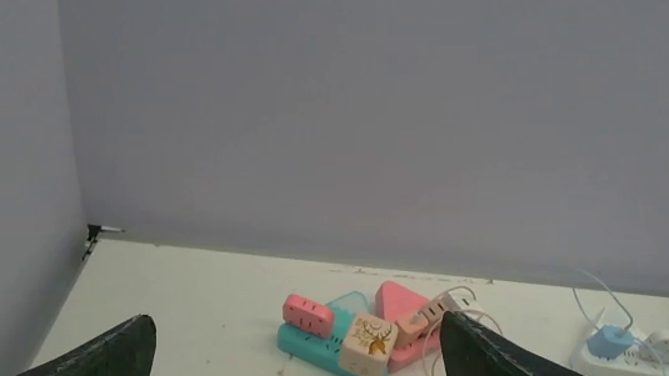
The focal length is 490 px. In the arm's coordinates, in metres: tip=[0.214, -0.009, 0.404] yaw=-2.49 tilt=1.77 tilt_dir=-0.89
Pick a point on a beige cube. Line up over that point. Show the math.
Beige cube: at (369, 341)
Going straight down, the gripper lands: below the picture
Gap right in the picture ≈ 0.114 m
Gap up in the picture ≈ 0.278 m
Picture right, in the arm's axes = (cos(yaw), sin(yaw)) = (cos(-2.49), sin(-2.49)) = (-0.795, -0.606)
Picture up, in the arm's axes = (-sin(yaw), cos(yaw)) = (0.606, -0.795)
Move = gap right × picture right + gap up × picture up = 0.114 × (-0.795, -0.606) + 0.278 × (0.606, -0.795) = (0.078, -0.290) m
New position = tip + move = (0.214, -0.009) + (0.078, -0.290) = (0.292, -0.299) m
Distance to move = √(0.078² + (-0.290)²) = 0.300 m
Already lined up (within 0.02 m)? 0.300 ≥ 0.02, so no
